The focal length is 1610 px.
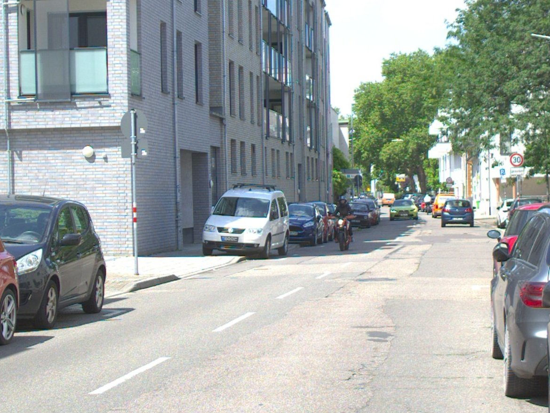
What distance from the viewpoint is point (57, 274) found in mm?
19644

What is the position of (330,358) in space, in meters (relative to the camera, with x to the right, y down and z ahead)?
(0.51, 1.38, 14.81)

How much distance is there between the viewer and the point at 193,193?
5340cm

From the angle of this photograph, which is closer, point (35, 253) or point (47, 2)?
point (35, 253)

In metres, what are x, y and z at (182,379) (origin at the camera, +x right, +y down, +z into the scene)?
(-0.74, 1.38, 12.90)

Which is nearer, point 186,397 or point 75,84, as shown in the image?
point 186,397

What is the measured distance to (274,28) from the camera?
223ft

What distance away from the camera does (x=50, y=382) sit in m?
13.0

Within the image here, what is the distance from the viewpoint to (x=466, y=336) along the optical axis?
1748 centimetres

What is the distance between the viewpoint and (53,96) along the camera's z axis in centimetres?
4064

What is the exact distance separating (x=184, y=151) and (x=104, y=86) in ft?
20.4

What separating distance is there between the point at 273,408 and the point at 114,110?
29876 mm

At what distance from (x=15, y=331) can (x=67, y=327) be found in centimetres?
181

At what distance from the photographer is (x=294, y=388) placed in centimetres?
1225

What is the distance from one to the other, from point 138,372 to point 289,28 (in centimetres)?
6580

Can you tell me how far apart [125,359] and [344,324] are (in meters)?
4.43

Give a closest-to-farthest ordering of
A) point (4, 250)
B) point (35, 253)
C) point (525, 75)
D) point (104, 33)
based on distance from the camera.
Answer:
1. point (4, 250)
2. point (35, 253)
3. point (104, 33)
4. point (525, 75)

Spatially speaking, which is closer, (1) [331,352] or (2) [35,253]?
(1) [331,352]

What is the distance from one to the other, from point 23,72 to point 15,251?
23590mm

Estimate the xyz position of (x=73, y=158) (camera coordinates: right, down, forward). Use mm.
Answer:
(-5128, -1201, 40835)

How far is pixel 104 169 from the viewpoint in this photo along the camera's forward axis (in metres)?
40.8

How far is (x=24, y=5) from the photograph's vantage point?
40.8 metres

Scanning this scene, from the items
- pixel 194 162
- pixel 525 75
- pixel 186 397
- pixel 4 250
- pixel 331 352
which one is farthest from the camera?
pixel 525 75
